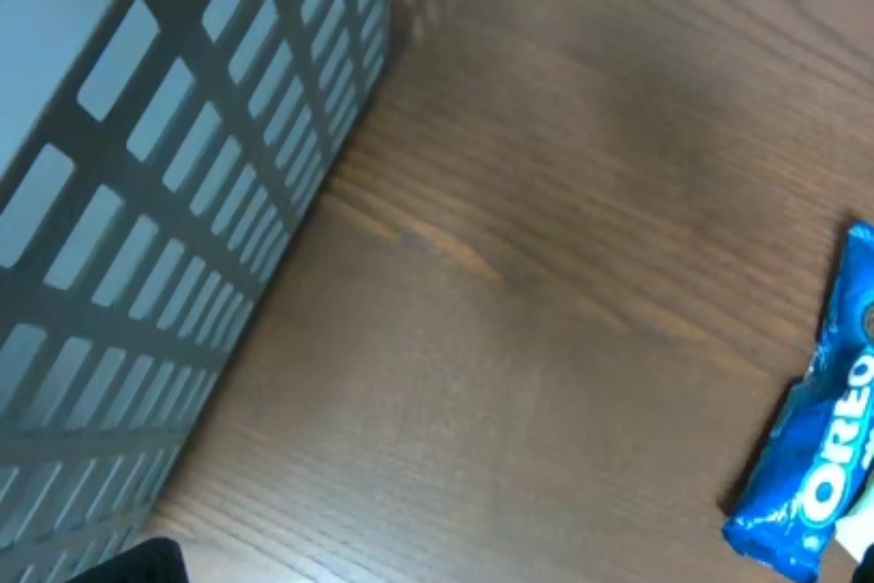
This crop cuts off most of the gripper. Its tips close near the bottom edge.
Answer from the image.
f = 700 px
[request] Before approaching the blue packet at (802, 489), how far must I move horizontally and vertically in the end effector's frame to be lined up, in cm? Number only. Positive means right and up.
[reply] 14.2, -14.8
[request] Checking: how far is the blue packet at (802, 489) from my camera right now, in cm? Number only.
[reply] 34.2
